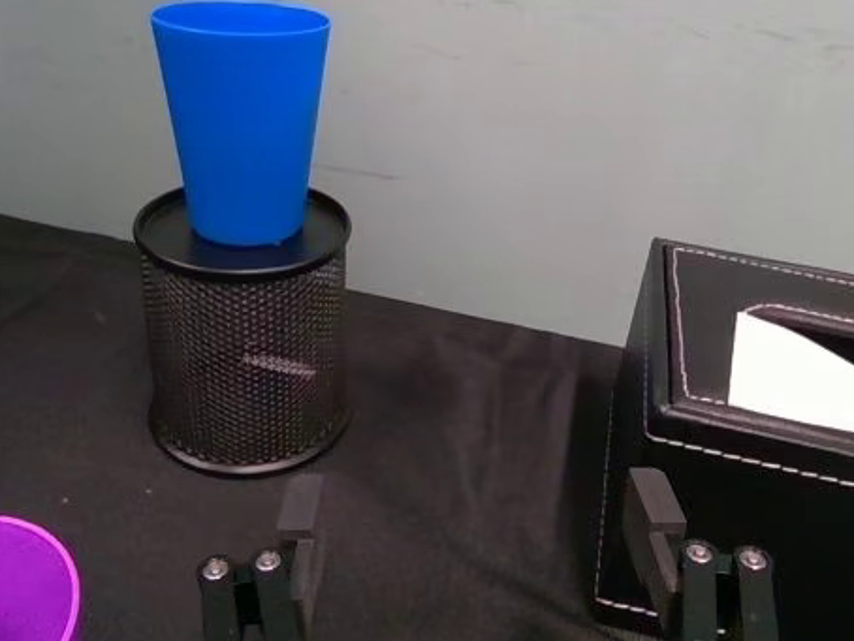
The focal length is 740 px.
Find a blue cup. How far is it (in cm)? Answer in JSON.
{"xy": [241, 62], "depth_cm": 24.2}
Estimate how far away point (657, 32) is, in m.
0.62
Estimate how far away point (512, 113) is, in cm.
68.1
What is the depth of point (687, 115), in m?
0.65
